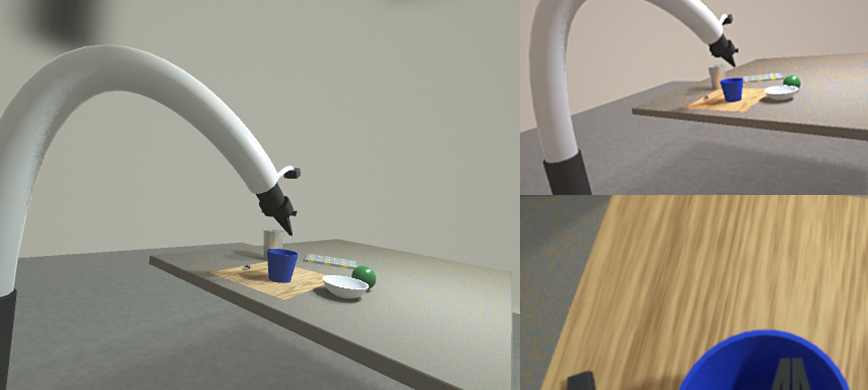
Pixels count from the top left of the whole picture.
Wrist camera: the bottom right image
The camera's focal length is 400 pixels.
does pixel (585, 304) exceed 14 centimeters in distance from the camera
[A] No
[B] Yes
[B]
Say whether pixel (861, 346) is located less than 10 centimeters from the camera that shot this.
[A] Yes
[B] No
[B]
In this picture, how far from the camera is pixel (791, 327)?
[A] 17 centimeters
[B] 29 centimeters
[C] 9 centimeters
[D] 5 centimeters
[B]
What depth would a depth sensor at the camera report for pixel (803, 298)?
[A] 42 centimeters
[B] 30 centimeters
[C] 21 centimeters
[B]
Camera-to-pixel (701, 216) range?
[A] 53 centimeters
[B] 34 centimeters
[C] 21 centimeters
[B]
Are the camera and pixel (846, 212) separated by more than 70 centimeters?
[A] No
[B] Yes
[A]
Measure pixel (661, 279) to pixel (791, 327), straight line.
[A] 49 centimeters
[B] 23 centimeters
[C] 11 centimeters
[C]
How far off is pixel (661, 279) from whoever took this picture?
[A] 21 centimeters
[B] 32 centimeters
[B]
